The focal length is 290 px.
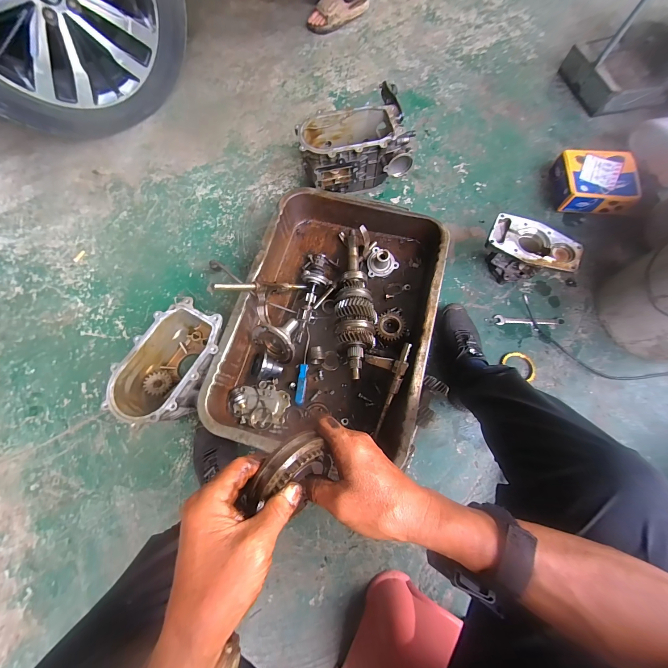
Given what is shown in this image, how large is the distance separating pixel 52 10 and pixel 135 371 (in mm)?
885

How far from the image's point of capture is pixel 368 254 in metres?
0.773

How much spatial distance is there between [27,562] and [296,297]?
2.598 ft

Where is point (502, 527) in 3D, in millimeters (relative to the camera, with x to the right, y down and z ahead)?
(131, 151, 226)

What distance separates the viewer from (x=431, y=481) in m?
0.639

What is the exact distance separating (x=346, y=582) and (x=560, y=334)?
742mm

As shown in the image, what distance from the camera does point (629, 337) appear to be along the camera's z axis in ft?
2.246

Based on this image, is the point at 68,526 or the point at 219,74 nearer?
the point at 68,526

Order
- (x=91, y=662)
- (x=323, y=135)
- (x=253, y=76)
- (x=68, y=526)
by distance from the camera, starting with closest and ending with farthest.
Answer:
(x=91, y=662), (x=68, y=526), (x=323, y=135), (x=253, y=76)

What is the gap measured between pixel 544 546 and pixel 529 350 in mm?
583

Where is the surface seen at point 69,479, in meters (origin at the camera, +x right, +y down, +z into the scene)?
(-0.592, 0.326, 0.650)

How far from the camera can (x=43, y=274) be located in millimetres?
808

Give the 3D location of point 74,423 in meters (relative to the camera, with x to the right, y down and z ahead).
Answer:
(-0.613, 0.213, 0.686)

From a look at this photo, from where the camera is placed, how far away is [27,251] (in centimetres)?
83.3

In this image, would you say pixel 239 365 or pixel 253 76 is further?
pixel 253 76

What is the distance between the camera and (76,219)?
864mm

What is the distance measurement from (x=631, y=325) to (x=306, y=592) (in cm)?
91.6

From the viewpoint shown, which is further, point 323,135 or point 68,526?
point 323,135

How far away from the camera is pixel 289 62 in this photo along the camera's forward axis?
1025 mm

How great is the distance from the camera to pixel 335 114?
74.0 centimetres

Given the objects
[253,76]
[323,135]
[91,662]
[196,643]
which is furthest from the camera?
[253,76]

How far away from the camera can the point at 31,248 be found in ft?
2.745

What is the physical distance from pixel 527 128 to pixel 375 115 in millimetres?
516
